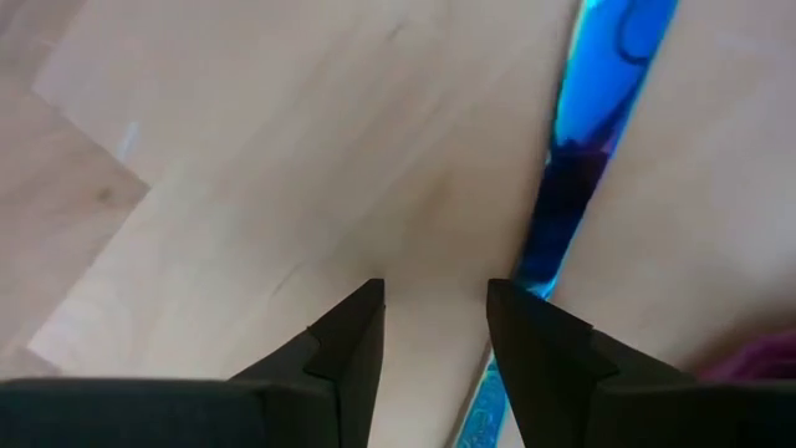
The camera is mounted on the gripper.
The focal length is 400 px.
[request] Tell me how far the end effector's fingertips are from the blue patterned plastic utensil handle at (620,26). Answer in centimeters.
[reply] Straight-line range from the fingertips to the blue patterned plastic utensil handle at (620,26): 7.8 cm.
